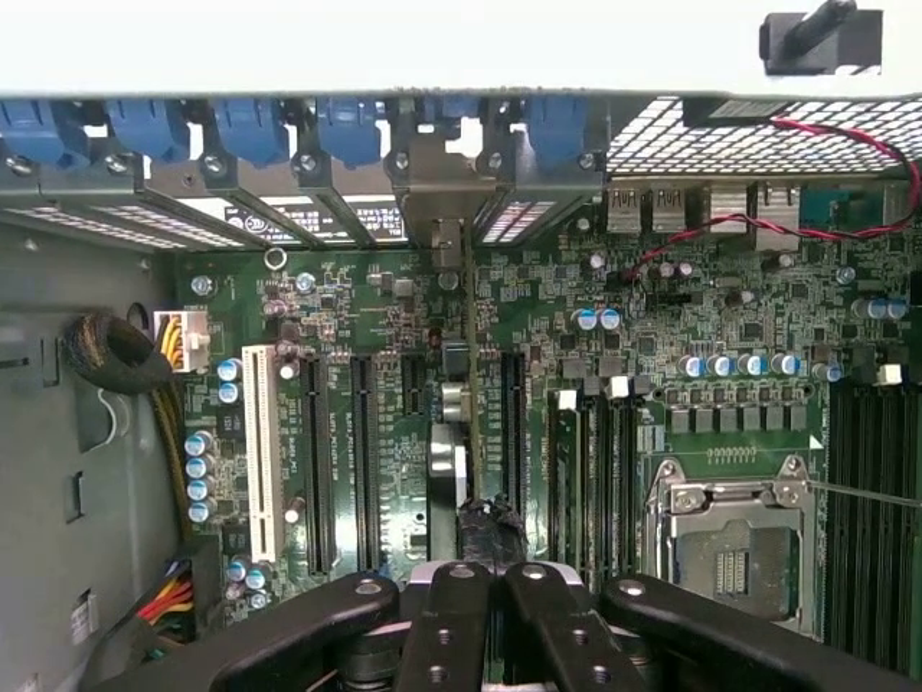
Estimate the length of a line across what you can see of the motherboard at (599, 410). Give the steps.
Actual size ≈ 28.3 cm
Endpoints: (185, 399), (852, 418)
Apparent size = √((852 − 185)² + (418 − 399)²) = 667 px
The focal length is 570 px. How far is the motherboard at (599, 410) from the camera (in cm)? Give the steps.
Distance from the camera = focal length × actual size / apparent size = 570 × 28.3 / 667 = 24.2 cm
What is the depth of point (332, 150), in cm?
11.6
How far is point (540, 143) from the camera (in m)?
0.117
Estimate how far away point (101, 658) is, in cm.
17.4
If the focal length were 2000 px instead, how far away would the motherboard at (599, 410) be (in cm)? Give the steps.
Distance from the camera = focal length × actual size / apparent size = 2000 × 28.3 / 667 = 84.9 cm
